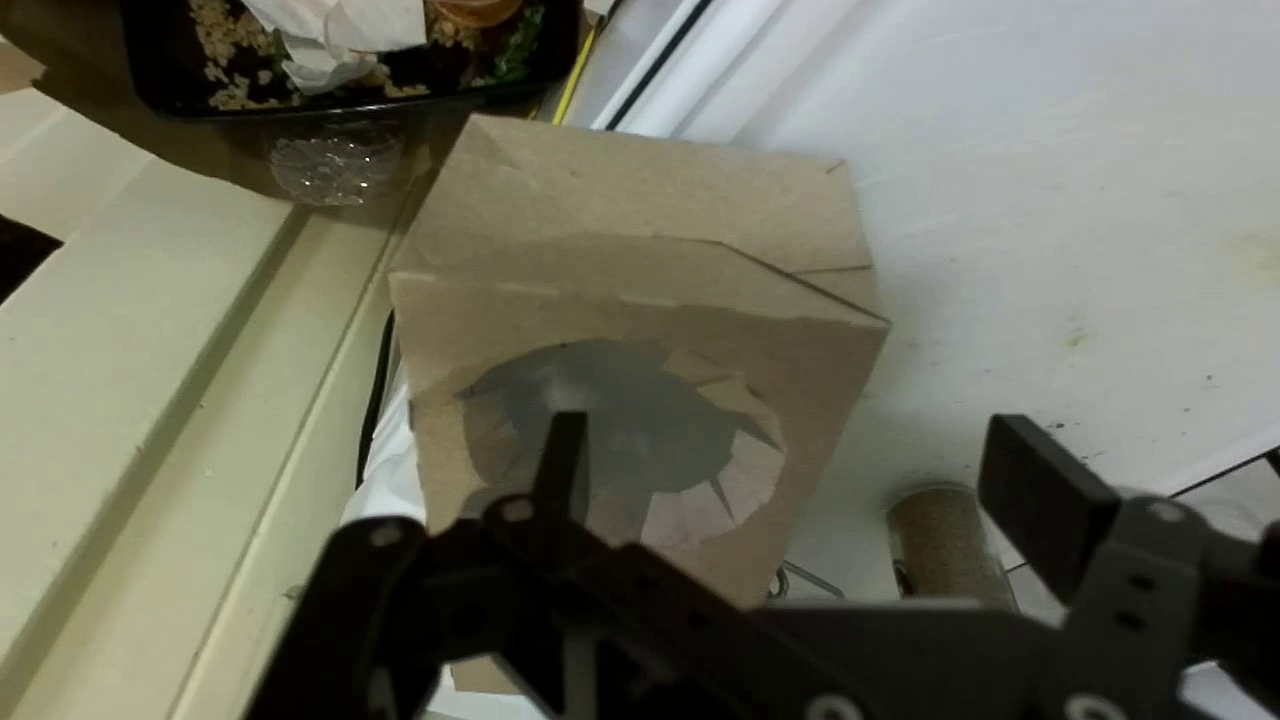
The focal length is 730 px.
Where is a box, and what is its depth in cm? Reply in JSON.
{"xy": [633, 271], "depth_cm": 16.3}
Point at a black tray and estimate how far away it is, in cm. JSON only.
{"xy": [175, 88], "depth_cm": 36.3}
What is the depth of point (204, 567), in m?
0.349
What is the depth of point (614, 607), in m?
0.088
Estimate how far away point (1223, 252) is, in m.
0.230
